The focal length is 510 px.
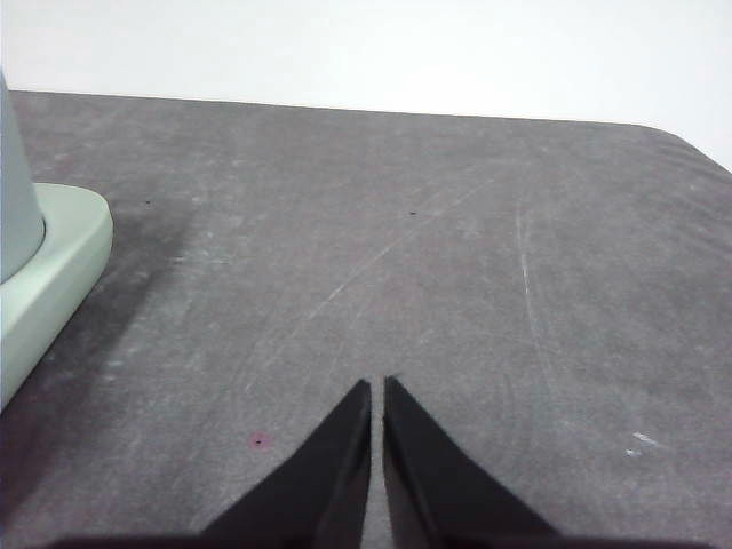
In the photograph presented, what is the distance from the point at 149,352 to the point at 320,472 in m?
0.241

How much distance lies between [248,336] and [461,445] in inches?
5.40

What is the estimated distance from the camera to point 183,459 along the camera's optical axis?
9.28 inches

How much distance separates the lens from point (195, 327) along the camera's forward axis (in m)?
0.310

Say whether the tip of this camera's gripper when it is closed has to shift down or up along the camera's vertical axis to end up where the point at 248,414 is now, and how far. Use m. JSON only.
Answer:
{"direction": "down", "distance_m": 0.042}

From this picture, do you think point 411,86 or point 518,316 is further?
point 411,86

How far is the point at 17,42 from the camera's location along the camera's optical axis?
0.636 meters

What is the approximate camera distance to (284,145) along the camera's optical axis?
56.7cm

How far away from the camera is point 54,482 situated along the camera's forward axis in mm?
222

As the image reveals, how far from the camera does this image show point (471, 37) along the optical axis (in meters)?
0.644

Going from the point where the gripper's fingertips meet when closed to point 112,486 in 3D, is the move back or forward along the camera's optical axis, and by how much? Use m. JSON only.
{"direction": "forward", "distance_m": 0.099}

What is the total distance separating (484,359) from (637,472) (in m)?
0.095

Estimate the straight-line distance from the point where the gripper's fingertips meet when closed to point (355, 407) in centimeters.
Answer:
1.9

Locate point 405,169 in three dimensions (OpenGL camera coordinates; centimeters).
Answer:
(3.1, 10.7, -53.5)

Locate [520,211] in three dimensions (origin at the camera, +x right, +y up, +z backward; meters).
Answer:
(0.134, 0.057, -0.473)

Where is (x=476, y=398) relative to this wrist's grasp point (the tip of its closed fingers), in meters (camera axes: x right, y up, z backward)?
(0.054, -0.038, -0.156)

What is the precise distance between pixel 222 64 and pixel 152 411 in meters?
0.527

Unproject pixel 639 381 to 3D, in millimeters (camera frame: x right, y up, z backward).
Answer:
(152, -63, -299)

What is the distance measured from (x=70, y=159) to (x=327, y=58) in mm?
325

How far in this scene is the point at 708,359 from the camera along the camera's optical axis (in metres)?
0.320

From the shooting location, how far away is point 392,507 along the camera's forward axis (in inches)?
4.22

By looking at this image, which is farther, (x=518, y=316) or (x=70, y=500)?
(x=518, y=316)

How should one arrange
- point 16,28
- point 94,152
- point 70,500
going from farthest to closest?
point 16,28
point 94,152
point 70,500

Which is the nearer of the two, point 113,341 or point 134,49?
point 113,341

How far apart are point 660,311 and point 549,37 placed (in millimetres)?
430

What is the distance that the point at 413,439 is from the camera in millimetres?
91

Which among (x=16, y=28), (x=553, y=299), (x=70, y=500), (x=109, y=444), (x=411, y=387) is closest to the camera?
(x=70, y=500)
